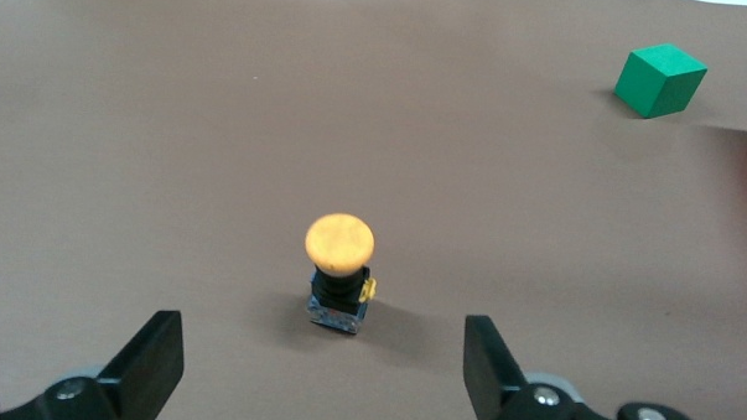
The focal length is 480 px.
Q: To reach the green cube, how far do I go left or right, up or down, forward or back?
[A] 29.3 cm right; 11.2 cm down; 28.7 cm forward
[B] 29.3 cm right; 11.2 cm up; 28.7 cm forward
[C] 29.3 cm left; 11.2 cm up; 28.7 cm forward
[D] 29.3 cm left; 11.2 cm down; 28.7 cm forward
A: B
